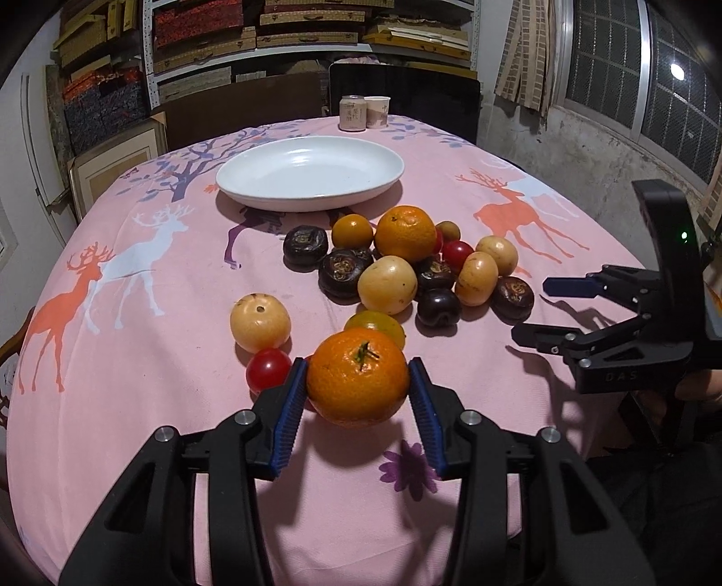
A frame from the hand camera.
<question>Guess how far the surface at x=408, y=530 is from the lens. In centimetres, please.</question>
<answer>About 9.7 cm from the camera.</answer>
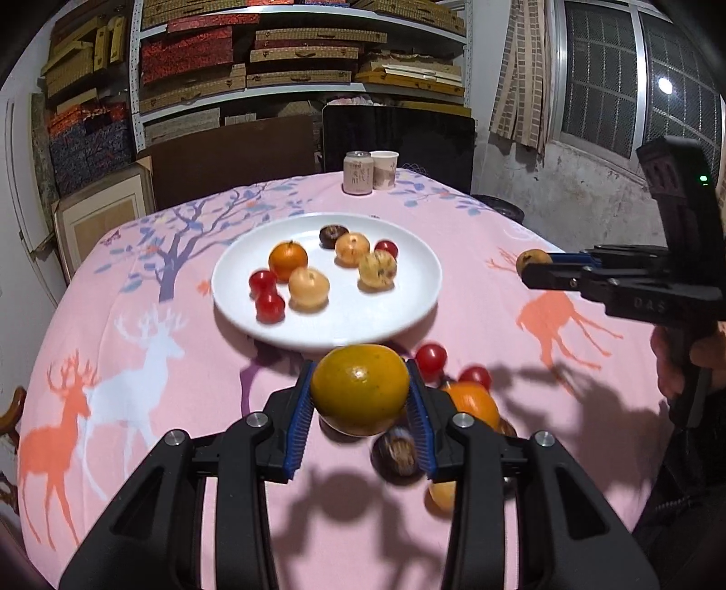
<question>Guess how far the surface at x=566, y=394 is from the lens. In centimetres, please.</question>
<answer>About 20.4 cm from the camera.</answer>
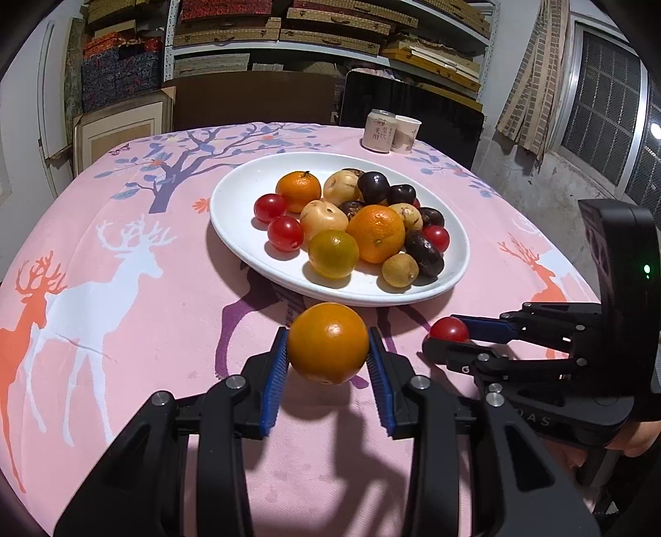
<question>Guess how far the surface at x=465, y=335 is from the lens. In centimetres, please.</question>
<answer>About 15.8 cm from the camera.</answer>
